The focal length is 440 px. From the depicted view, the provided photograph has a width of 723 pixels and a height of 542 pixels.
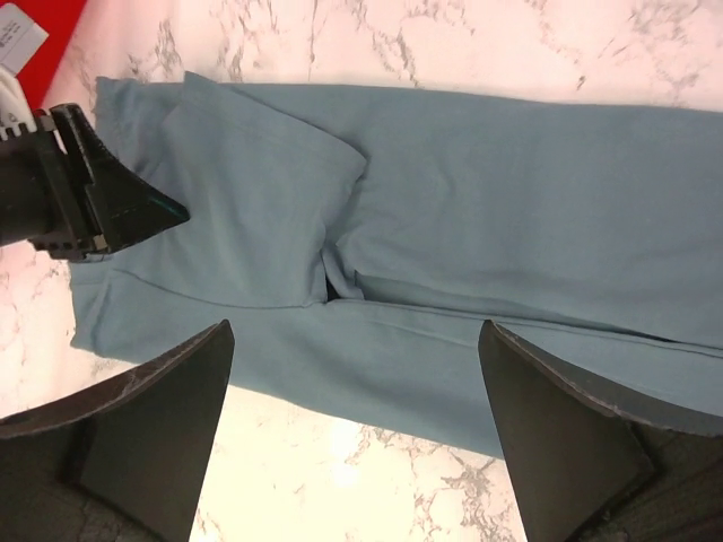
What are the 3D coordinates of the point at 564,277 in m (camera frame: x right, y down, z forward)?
(0.140, 0.003, 0.300)

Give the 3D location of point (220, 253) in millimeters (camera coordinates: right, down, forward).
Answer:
(-115, -16, 367)

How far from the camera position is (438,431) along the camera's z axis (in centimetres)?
32.6

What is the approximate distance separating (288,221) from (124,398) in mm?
284

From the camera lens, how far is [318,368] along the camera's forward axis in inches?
13.96

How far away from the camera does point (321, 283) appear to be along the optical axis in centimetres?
35.1

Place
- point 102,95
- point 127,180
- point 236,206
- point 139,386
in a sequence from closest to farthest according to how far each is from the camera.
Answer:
point 139,386 < point 127,180 < point 236,206 < point 102,95

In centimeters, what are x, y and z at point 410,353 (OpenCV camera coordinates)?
(3.9, 6.2, 33.3)

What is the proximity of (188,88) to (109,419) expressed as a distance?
37.2cm

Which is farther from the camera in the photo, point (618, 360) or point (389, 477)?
point (389, 477)

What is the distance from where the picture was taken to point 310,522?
0.359 meters

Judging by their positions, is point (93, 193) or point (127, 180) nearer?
point (93, 193)

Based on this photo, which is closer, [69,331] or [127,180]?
[127,180]

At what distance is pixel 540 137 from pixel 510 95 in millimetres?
38

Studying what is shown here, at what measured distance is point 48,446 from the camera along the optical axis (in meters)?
0.062

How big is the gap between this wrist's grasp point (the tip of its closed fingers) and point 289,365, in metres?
0.226

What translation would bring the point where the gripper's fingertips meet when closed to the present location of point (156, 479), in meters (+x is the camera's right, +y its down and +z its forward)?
(-0.042, 0.024, -0.054)

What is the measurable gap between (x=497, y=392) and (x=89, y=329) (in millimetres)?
412

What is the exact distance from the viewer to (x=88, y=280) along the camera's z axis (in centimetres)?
42.2

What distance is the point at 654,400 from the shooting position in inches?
3.24

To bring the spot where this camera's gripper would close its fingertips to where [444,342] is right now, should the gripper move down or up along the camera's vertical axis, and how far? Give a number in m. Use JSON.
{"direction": "down", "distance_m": 0.031}

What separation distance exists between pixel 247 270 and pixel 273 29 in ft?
0.673

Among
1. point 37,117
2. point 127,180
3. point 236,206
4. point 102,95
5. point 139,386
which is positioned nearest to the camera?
point 139,386

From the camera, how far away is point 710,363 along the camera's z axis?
0.274m

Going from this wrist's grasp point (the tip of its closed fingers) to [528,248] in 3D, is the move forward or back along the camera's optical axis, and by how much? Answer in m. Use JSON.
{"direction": "forward", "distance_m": 0.158}

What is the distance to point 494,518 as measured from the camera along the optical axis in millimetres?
314
